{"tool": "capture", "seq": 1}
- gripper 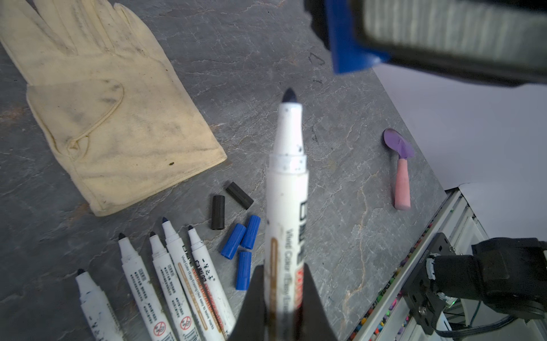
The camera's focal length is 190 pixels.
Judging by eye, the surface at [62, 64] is 191 mm from the camera.
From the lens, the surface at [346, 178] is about 341 mm away.
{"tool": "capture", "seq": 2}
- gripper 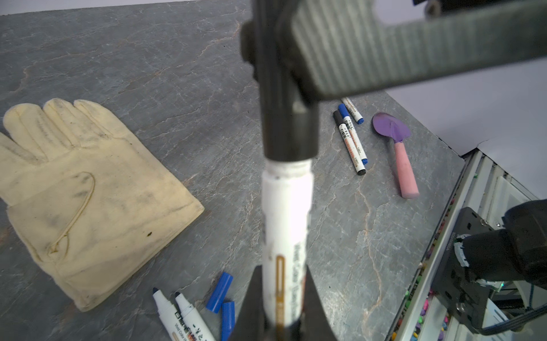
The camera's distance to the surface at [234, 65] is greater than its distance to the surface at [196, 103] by 73 mm.
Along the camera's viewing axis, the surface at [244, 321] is 56 mm out.
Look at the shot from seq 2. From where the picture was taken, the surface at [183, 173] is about 261 mm away.
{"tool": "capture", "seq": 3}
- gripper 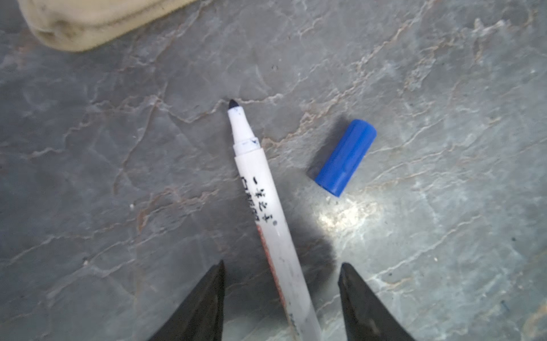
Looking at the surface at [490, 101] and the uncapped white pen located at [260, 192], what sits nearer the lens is the uncapped white pen located at [260, 192].
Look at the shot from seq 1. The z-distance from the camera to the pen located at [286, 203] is 54 mm.
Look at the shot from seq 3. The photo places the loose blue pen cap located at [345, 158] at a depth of 87 mm.
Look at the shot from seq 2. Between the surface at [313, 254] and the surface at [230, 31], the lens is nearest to the surface at [313, 254].
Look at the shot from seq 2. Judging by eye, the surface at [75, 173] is 220 mm from the camera.
